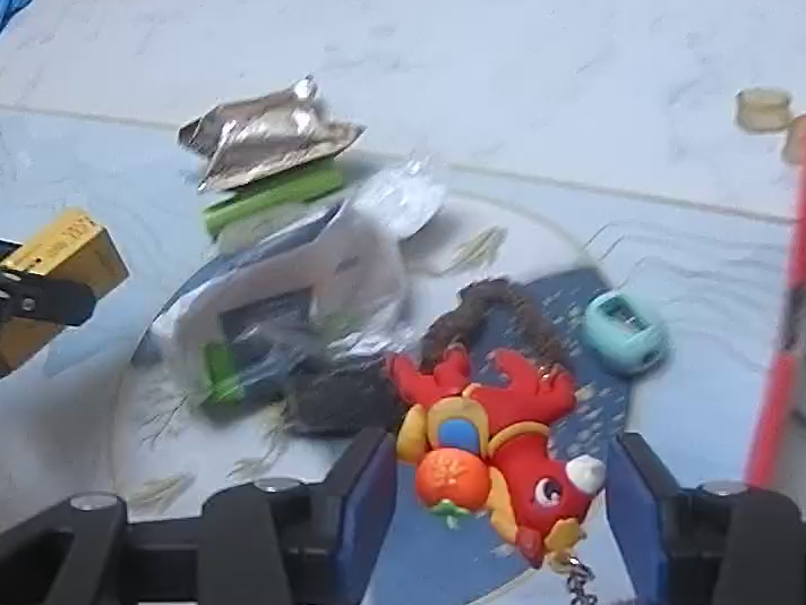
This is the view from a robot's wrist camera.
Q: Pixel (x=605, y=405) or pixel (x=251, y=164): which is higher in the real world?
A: Pixel (x=251, y=164) is higher.
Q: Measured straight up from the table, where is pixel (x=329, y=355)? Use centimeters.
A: It's 4.2 centimetres up.
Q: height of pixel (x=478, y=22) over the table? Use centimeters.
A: It's 0.0 centimetres up.
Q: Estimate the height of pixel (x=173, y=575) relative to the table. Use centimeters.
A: Its height is 21.4 centimetres.
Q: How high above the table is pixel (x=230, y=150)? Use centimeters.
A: Its height is 3.7 centimetres.
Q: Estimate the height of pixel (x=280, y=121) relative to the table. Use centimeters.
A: It's 3.8 centimetres up.
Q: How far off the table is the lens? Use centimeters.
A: It's 29.6 centimetres up.
